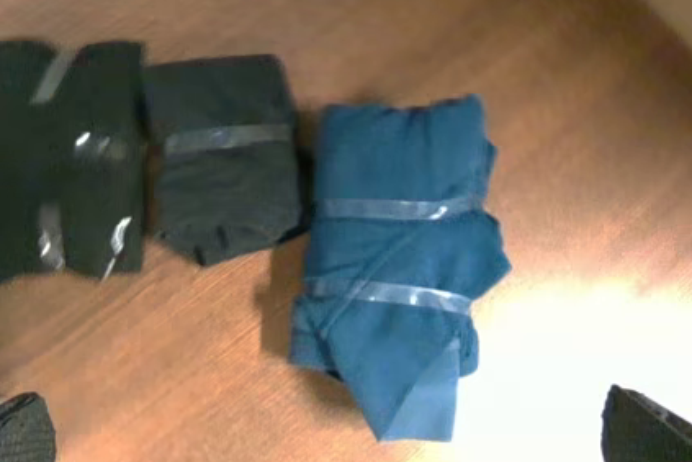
how far left or right do the fingers have to go to be in line with the garment located at (406, 244)
a. right: 0.066 metres
b. left: 0.066 metres
=> a.
0.4 metres forward along the gripper axis — would that still leave it short of the garment located at (406, 244)?
a. No
b. Yes
=> a.
